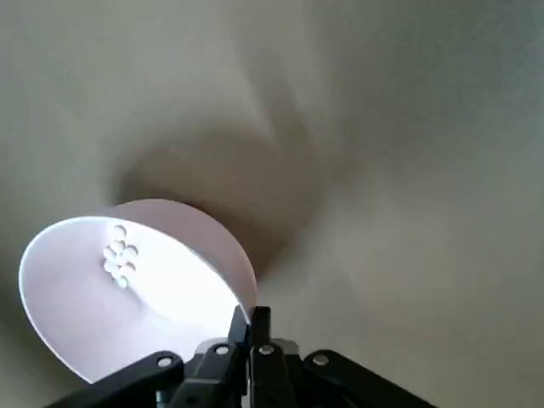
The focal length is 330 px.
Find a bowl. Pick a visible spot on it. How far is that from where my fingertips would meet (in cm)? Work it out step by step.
Where the fingertips would meet: pixel (255, 320), depth: about 15.6 cm
Bowl: pixel (200, 227), depth: about 14.6 cm
Forward = object depth - fingertip depth = 14.6 - 15.6 = -1.0 cm
Right of the fingertips: about -2.4 cm
Down from the fingertips: about -4.5 cm
Total distance = sqrt(forward^2 + right^2 + down^2) = sqrt((-1.0)^2 + (-2.4)^2 + (-4.5)^2) = 5.2 cm
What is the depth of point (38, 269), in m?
0.15
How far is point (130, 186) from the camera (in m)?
0.19
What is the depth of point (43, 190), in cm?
19.6
